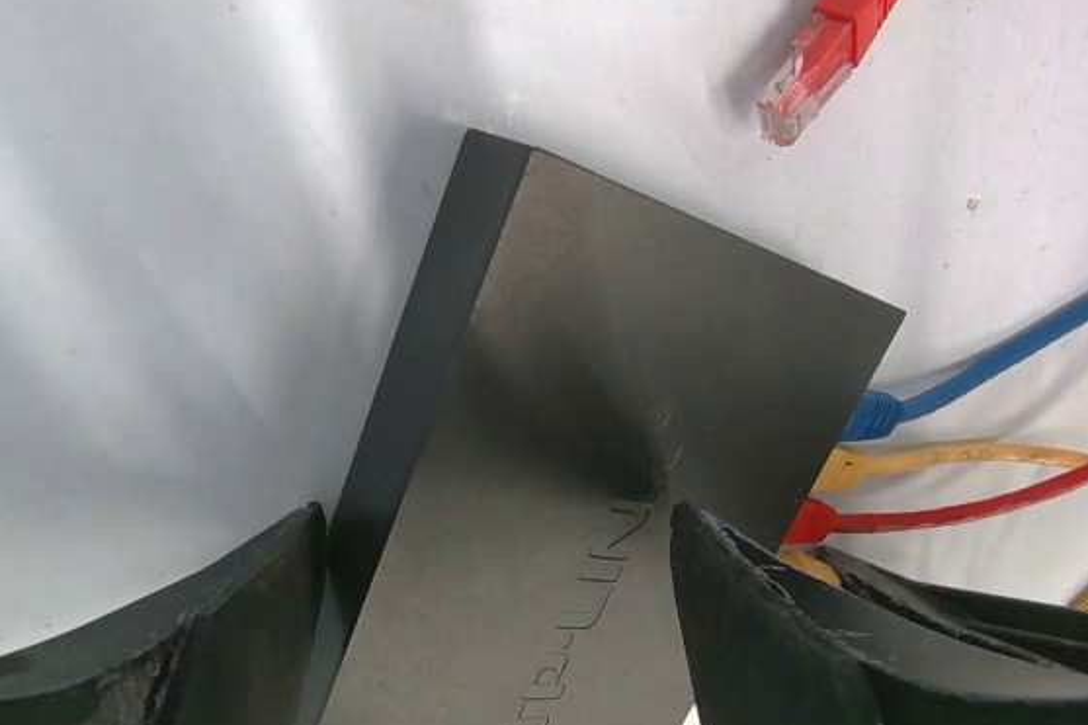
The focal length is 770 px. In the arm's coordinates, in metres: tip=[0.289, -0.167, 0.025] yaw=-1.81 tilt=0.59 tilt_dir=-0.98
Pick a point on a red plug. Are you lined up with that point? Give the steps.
Red plug: pixel (842, 26)
Where the gripper would land: (495, 522)
Gap right in the picture ≈ 0.075 m
Gap up in the picture ≈ 0.087 m
Picture right, in the arm's axes = (cos(yaw), sin(yaw)) = (cos(-1.81), sin(-1.81)) = (-0.237, -0.972)
Picture up, in the arm's axes = (-sin(yaw), cos(yaw)) = (0.972, -0.237)
Move = gap right × picture right + gap up × picture up = 0.075 × (-0.237, -0.972) + 0.087 × (0.972, -0.237) = (0.067, -0.094) m
New position = tip + move = (0.289, -0.167) + (0.067, -0.094) = (0.356, -0.261) m
Distance to move = √(0.067² + (-0.094)²) = 0.115 m
Lined up (within 0.02 m)? 0.115 ≥ 0.02, so no
